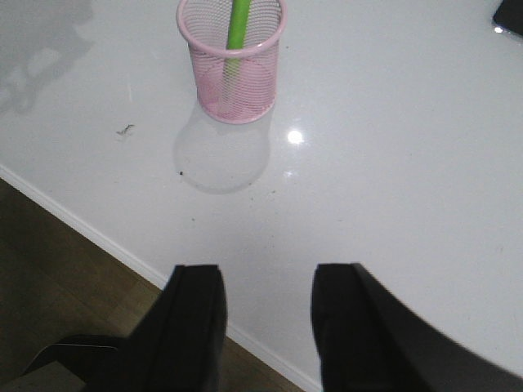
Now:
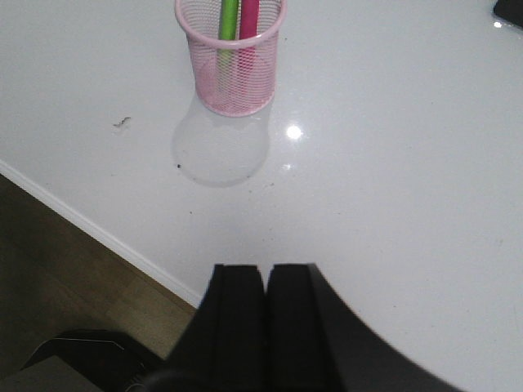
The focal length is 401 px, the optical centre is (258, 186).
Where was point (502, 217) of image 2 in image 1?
[502, 224]
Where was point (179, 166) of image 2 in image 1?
[181, 173]
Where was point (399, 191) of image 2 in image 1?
[399, 198]
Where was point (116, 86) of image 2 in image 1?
[118, 94]
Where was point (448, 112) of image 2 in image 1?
[448, 119]
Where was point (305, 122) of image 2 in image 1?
[306, 130]
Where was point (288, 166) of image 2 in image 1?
[289, 173]
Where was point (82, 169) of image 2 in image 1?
[84, 176]
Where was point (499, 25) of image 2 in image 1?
[499, 32]
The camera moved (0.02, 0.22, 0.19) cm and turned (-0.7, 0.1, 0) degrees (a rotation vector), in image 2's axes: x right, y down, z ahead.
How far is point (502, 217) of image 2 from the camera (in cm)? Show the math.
Same point in image 1: (502, 224)
Lens distortion: small
Corrected for the turn = (502, 224) rotated by (0.7, -0.1, 0) degrees = (501, 219)
Parallax in y = 219 - 217 = 2 px, too small to triangulate
Depth: about 35.6 cm
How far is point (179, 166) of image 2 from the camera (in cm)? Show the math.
Same point in image 1: (181, 173)
Lens distortion: small
Corrected for the turn = (181, 173) rotated by (0.7, -0.1, 0) degrees = (180, 168)
Parallax in y = 168 - 166 = 2 px, too small to triangulate
Depth: about 37.4 cm
